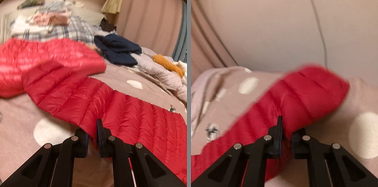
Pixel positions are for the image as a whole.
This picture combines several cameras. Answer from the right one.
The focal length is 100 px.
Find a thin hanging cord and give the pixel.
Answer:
(320,32)

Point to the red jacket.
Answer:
(303, 95)

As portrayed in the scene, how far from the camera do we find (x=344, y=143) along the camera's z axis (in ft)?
0.298

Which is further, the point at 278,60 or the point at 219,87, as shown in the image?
the point at 278,60

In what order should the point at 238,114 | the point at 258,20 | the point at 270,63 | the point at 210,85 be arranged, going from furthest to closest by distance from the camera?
the point at 270,63
the point at 258,20
the point at 210,85
the point at 238,114

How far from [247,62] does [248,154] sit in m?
1.029

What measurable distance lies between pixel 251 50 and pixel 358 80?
2.718ft

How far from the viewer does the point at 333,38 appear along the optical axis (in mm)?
366

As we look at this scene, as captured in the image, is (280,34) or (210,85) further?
(280,34)

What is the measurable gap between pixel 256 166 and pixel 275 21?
0.598m

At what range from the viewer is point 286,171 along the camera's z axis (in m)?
0.095

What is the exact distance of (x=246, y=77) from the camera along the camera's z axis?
286 mm

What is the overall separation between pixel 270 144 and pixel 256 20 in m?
0.680

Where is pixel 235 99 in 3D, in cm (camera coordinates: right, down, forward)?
(-12.6, 1.6, 23.0)

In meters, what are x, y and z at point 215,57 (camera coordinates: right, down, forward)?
(-0.869, -0.450, 0.938)

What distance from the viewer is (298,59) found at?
1.985 feet

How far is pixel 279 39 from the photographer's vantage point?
539mm

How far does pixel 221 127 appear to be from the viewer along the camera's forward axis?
0.179 m

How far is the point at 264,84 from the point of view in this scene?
22.4cm
